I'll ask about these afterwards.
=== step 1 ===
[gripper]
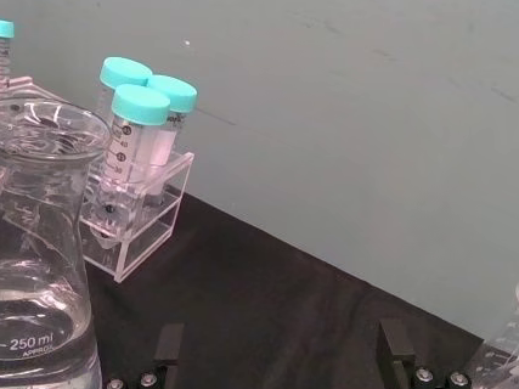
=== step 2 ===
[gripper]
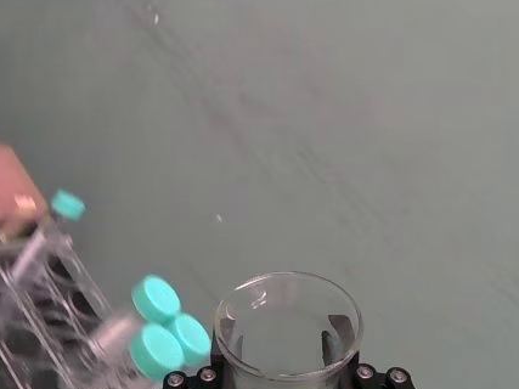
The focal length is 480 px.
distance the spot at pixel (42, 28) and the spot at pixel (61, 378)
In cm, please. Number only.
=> 77.9
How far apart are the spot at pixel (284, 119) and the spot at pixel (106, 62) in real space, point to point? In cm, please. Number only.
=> 36.7
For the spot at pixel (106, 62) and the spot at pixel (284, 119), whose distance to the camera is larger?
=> spot at pixel (106, 62)
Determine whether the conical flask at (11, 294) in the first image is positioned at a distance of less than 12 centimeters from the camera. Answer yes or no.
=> No
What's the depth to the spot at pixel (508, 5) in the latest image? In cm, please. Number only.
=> 58.6
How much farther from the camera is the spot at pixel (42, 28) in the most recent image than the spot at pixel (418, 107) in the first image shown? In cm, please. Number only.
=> 27.9
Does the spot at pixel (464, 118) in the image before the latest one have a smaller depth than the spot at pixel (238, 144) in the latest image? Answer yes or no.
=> Yes
